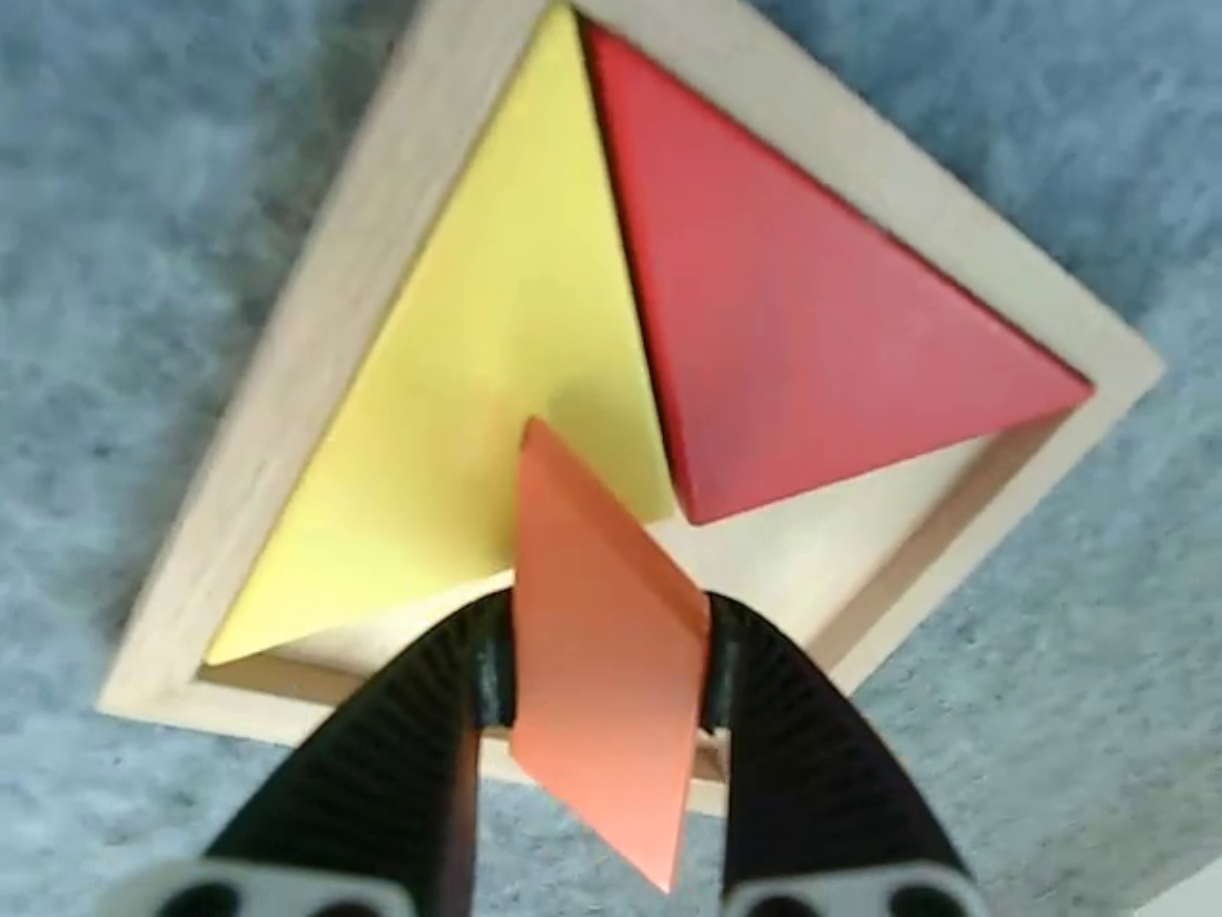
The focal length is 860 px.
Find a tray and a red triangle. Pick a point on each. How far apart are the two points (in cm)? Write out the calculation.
Tray: at (289, 440), depth ≈ 10.3 cm
Red triangle: at (800, 323), depth ≈ 11.3 cm
Gap across the image ≈ 6.5 cm
Depth gap = 11.3 − 10.3 = 1.0 cm
Straight-line distance = √(gap across the image² + depth gap²) = √(6.5² + 1.0²) = 6.6 cm
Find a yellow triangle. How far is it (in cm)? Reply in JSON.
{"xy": [459, 421], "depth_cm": 10.7}
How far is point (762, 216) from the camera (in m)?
0.102
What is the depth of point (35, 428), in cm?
10.0
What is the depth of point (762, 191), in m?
0.100
